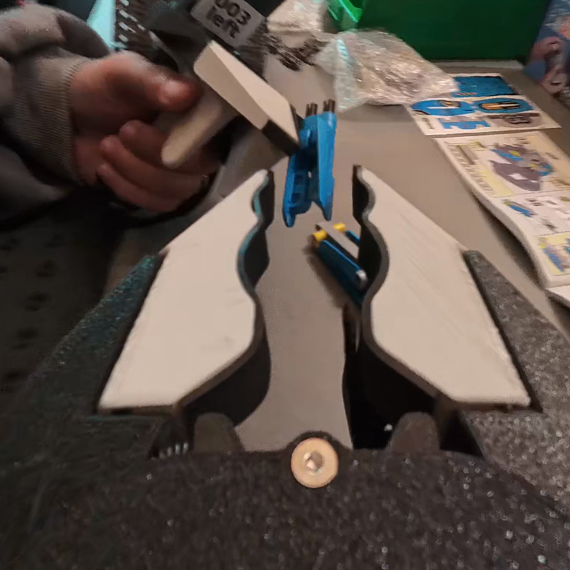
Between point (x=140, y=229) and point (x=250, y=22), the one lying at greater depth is point (x=140, y=229).
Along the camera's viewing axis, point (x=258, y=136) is 19.5 cm out.
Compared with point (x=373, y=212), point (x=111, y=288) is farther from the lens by 15.4 cm.
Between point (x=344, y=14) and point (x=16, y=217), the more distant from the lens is point (x=344, y=14).
